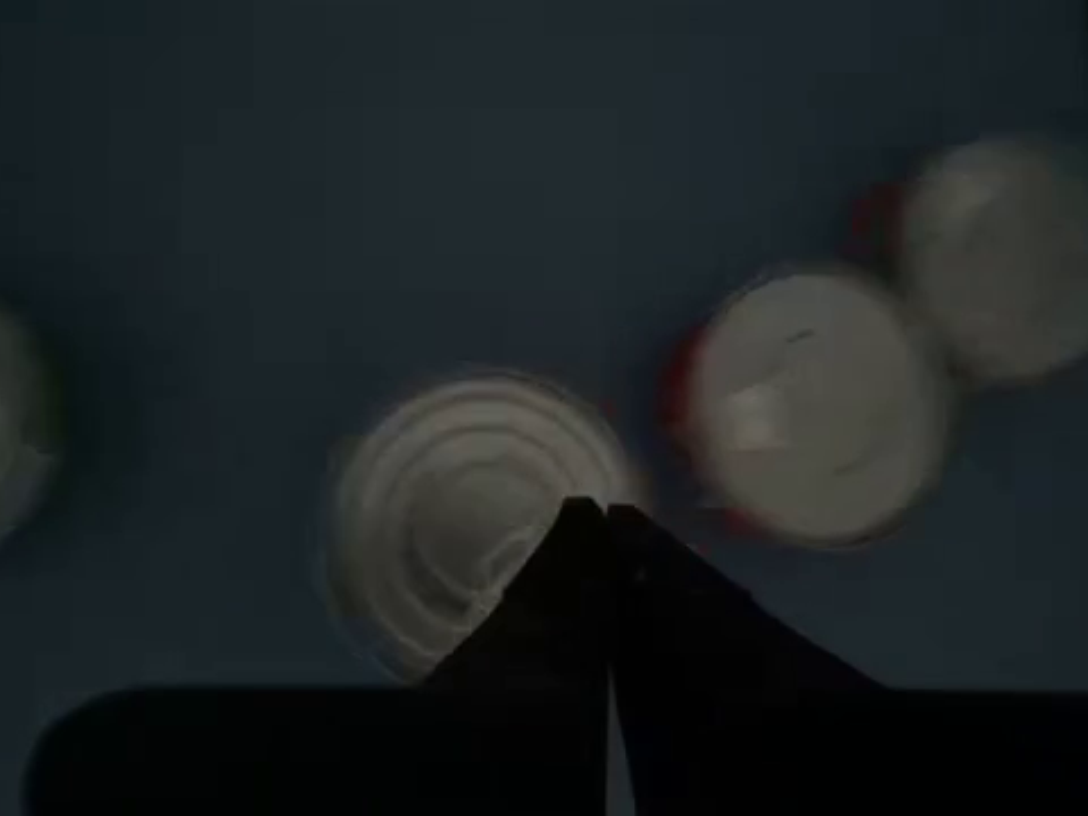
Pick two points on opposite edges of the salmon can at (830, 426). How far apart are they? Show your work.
Physical size ≈ 8.1 cm
Opposite edges: (717, 314), (910, 506)
Size in the image = √((910 - 717)² + (506 - 314)²) = 272 px
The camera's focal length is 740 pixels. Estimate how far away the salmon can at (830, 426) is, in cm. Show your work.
Depth = focal length × physical size / size in the image = 740 × 8.1 / 272 = 22.0 cm
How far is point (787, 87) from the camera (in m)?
0.255
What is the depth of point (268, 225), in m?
0.215
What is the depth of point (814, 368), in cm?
21.6
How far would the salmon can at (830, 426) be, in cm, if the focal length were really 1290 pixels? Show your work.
Depth = focal length × physical size / size in the image = 1290 × 8.1 / 272 = 38.4 cm
